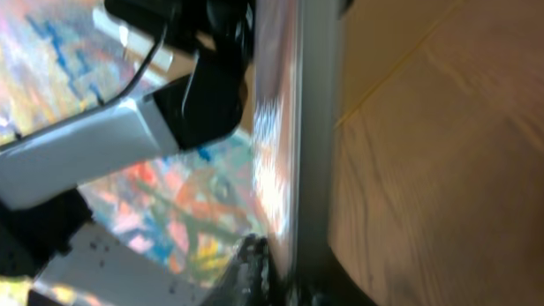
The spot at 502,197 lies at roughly 0.304 metres from the camera.
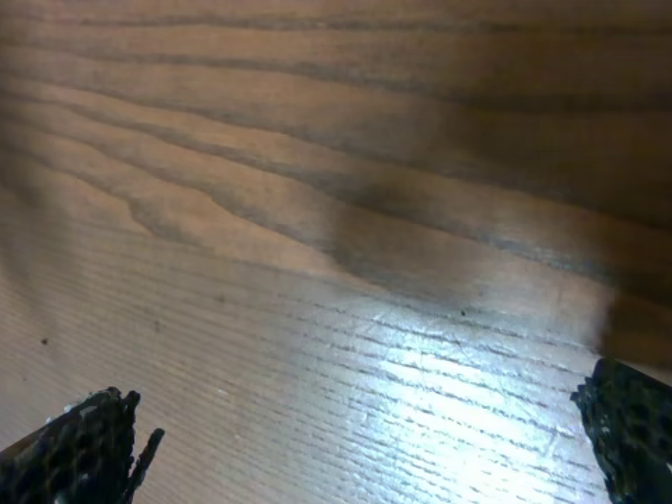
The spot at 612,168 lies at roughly 0.098 metres from the camera.
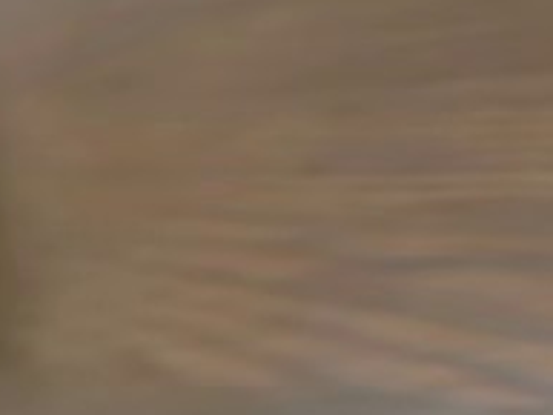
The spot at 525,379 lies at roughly 0.338 metres from the camera.
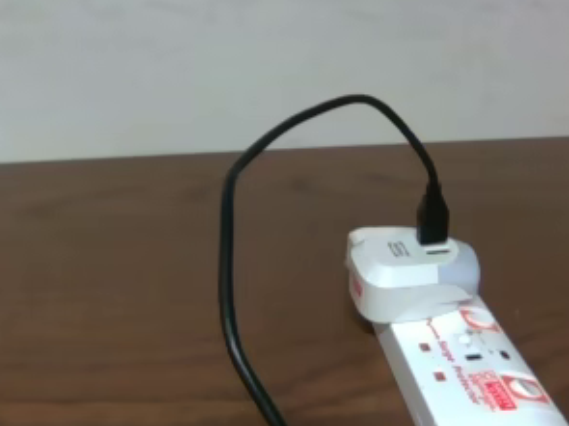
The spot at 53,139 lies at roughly 0.602 metres from the camera.
